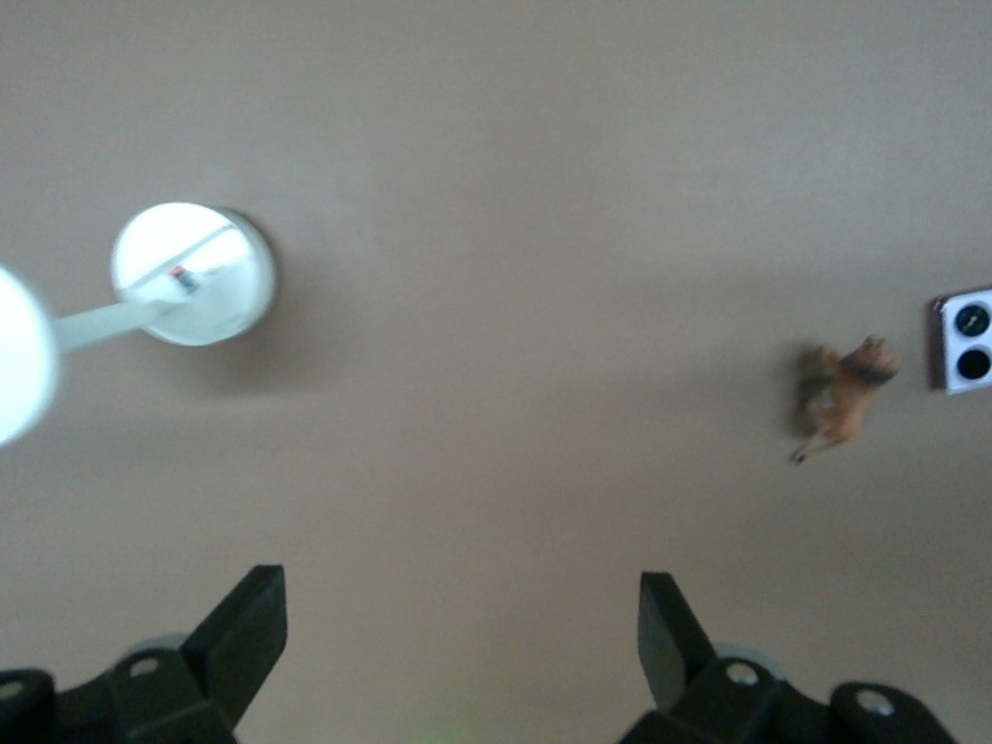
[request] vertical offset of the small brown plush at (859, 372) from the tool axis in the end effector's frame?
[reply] up: 3.9 centimetres
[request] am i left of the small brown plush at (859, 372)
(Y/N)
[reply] Y
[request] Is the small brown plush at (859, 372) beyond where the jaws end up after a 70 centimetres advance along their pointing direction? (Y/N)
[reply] N
